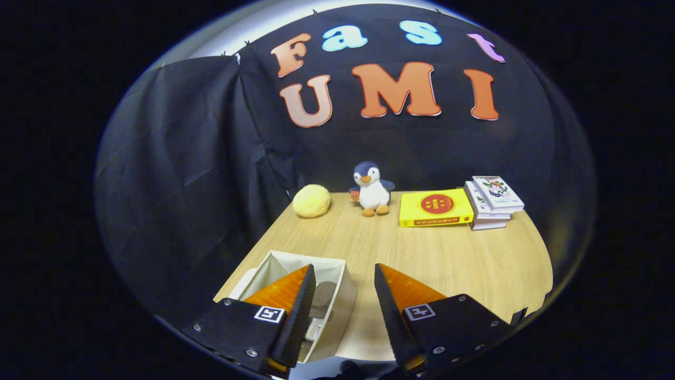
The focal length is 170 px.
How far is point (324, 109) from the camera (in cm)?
77.8
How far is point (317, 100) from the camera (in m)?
0.754
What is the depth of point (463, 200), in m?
0.521
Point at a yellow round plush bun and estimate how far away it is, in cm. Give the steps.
Location: (312, 197)
Endpoints: (292, 201), (330, 201)
Span in pixels = 330 - 292 = 38 px
Physical span ≈ 15.7 cm
Depth = focal length × physical span / span in pixels = 170 × 15.7 / 38 = 70.2 cm
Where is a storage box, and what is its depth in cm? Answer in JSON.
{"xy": [280, 263], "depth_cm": 38.1}
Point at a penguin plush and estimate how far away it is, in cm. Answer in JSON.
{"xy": [373, 189], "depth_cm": 66.0}
